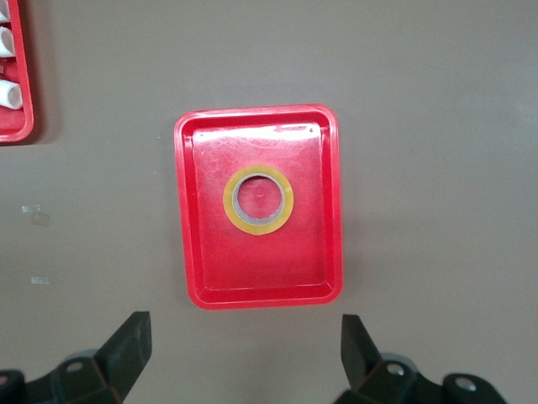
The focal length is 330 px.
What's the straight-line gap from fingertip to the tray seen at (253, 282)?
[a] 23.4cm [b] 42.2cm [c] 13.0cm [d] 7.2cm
[b] 42.2cm
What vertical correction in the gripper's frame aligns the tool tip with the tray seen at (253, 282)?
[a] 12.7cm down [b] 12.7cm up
[a] 12.7cm down
